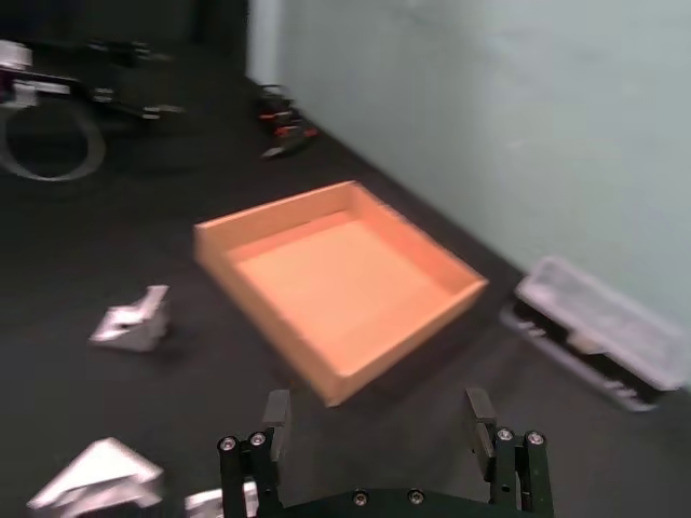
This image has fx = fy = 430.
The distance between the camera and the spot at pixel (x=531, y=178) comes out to 75.8 centimeters.
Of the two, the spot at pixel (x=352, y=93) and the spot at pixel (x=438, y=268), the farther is the spot at pixel (x=352, y=93).
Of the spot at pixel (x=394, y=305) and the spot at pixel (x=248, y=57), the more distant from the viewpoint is the spot at pixel (x=248, y=57).
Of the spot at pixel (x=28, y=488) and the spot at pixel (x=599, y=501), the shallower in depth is the spot at pixel (x=28, y=488).
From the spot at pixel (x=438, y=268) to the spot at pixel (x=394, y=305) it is 7.1 centimeters.
